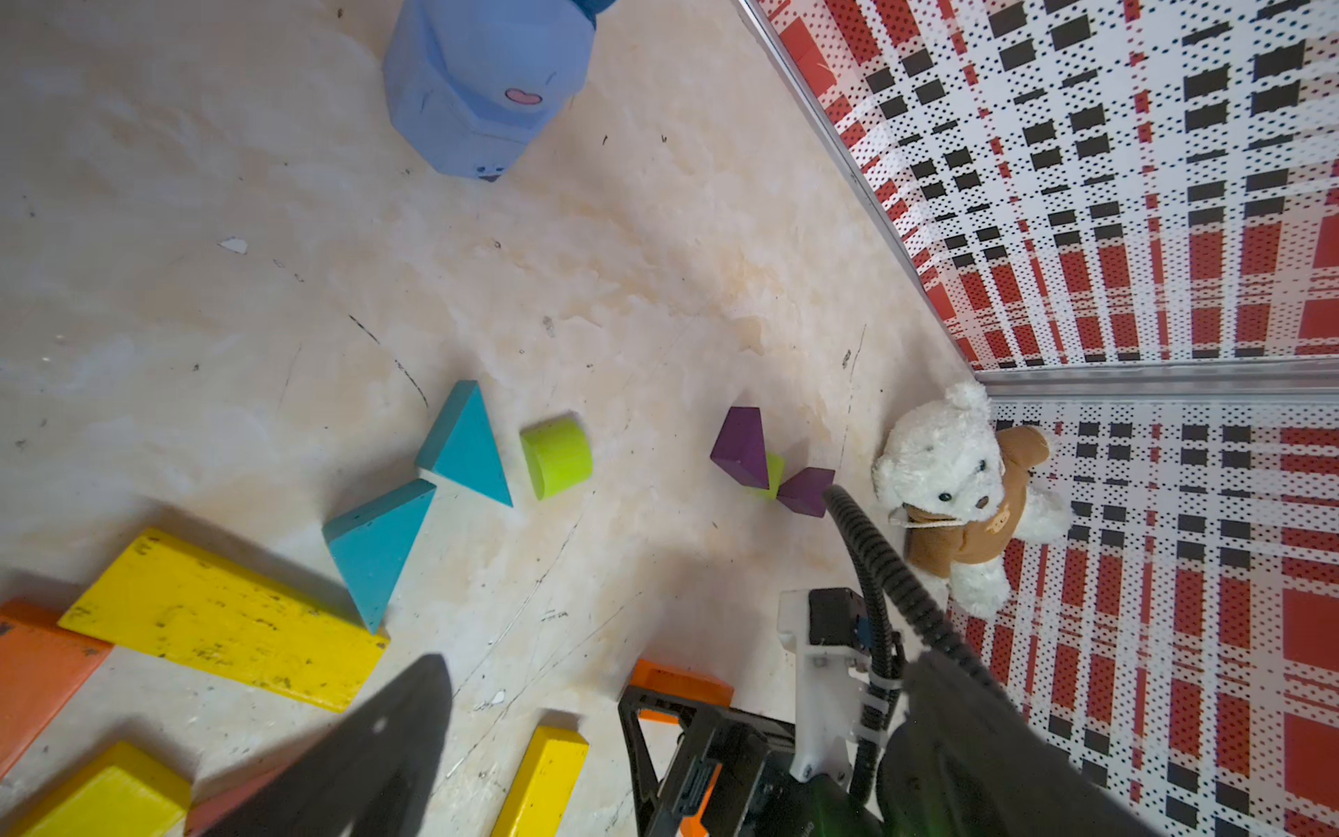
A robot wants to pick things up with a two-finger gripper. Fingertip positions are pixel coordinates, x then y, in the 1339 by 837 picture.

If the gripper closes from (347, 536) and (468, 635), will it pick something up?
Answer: No

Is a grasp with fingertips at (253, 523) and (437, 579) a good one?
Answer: Yes

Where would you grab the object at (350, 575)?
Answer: [[293, 520], [423, 550]]

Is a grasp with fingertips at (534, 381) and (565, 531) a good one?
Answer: Yes

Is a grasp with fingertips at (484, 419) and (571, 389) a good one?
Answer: No

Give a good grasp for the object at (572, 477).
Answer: [[509, 475], [594, 440]]

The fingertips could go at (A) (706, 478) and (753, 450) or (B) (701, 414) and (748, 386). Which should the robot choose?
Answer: A

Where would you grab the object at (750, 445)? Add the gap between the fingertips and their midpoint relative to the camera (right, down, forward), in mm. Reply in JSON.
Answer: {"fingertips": [[727, 491], [739, 397]], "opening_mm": 67, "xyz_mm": [43, 21, 352]}

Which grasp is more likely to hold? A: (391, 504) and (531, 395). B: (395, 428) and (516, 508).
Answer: B

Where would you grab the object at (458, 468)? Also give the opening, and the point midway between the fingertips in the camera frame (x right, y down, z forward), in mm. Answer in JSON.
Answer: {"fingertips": [[451, 361], [478, 522]], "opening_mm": 74, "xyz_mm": [-101, 13, 226]}

